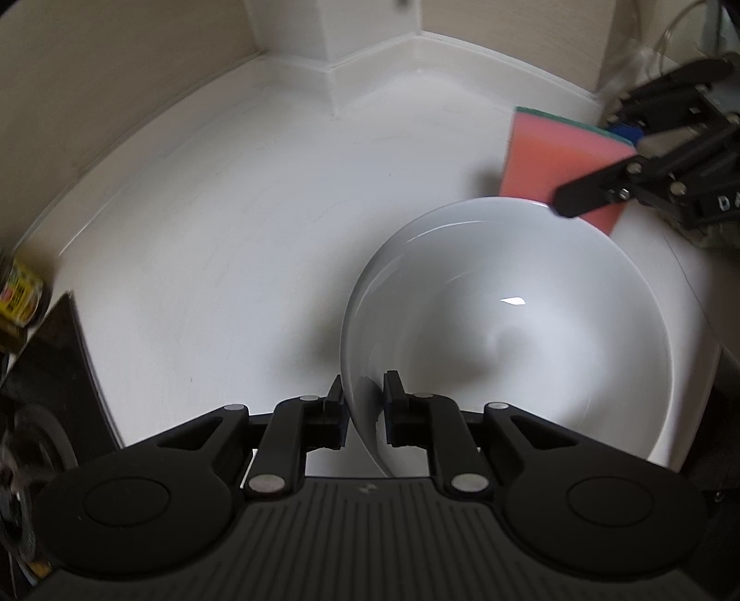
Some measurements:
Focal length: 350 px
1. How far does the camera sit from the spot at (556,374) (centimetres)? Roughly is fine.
18 centimetres, roughly.
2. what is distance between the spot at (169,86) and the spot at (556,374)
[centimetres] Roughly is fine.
About 53 centimetres, straight-line.
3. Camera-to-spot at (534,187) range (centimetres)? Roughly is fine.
That's 18 centimetres.
